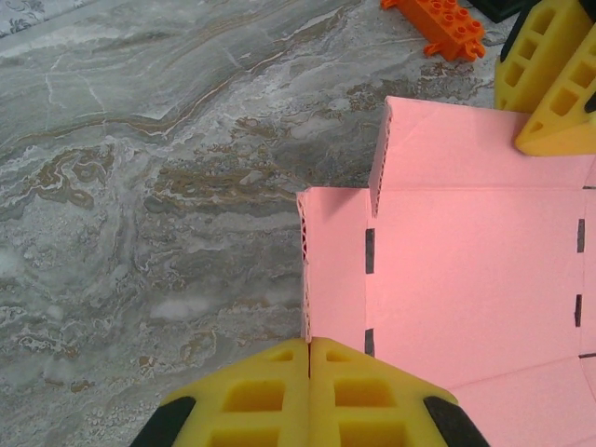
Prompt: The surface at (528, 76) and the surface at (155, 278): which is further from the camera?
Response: the surface at (155, 278)

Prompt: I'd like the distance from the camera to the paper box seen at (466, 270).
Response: 7.1 inches

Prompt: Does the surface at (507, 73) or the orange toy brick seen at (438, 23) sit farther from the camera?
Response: the orange toy brick seen at (438, 23)

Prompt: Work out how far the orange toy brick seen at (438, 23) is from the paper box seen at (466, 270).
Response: 9.0 inches

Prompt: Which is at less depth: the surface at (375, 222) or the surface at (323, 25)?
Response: the surface at (375, 222)

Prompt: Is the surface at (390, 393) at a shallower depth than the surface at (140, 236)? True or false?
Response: true

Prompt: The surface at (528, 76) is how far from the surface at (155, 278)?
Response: 8.9 inches

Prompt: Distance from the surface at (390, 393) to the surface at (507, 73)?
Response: 7.1 inches

